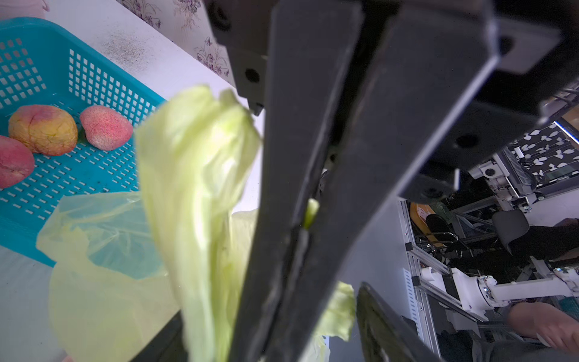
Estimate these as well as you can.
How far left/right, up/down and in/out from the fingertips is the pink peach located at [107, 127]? 0.293 meters left, then 0.007 meters up, then 0.271 meters forward
